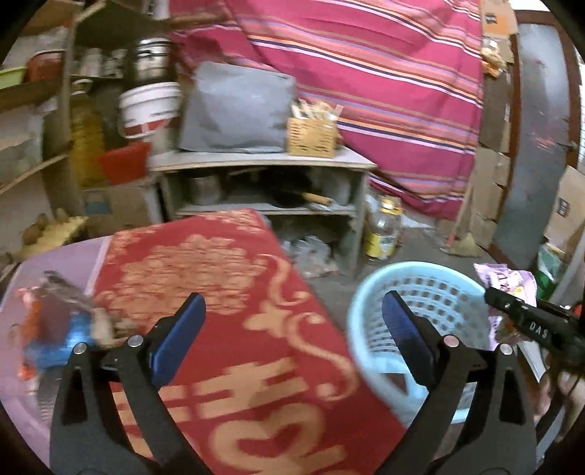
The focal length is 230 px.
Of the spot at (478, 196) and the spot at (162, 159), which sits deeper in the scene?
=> spot at (478, 196)
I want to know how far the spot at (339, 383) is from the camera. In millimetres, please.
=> 174
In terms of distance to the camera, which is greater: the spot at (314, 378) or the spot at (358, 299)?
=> spot at (358, 299)
